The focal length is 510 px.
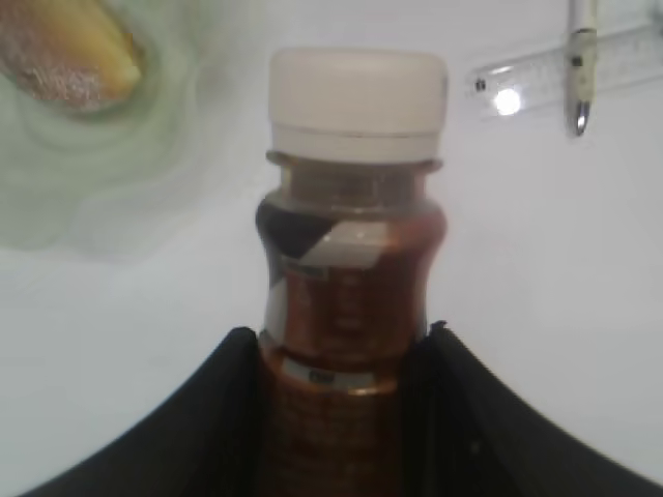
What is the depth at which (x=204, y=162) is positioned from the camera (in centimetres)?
29.3

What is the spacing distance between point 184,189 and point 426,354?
0.22 meters

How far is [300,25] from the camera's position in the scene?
0.30m

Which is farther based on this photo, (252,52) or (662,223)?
(252,52)

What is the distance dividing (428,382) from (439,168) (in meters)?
0.18

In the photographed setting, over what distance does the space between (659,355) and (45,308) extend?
32.1cm

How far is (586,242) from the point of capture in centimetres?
25.6

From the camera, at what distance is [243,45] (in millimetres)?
301

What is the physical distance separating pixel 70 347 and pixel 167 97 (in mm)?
151

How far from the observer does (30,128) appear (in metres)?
0.31

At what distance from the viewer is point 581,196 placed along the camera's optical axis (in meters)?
0.26

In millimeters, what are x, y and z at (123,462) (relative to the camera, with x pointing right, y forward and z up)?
(-28, 69, -31)

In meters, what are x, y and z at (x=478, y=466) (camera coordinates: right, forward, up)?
(0.023, 0.079, -0.036)

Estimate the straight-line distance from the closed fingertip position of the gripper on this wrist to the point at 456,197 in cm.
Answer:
16.9

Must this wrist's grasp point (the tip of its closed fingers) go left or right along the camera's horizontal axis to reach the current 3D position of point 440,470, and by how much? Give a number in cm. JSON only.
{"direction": "right", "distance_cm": 1.9}

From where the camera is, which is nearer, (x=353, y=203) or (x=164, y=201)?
(x=353, y=203)

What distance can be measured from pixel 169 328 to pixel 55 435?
8.2 centimetres

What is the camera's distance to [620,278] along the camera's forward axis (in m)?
0.25

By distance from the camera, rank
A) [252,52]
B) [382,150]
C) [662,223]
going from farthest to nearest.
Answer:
[252,52] > [662,223] > [382,150]

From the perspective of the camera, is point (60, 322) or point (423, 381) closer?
point (423, 381)

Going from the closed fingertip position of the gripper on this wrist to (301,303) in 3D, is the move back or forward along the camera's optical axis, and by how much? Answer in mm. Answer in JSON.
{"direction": "back", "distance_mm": 28}

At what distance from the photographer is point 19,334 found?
290mm

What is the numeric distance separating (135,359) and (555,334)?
218 millimetres

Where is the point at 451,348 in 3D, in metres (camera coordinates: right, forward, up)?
(0.025, 0.106, -0.024)

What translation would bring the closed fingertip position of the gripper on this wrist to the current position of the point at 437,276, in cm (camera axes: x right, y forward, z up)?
(5.2, 14.3, 0.8)

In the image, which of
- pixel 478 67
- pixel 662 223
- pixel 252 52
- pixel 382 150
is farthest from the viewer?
pixel 252 52

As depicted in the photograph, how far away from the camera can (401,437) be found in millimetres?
96
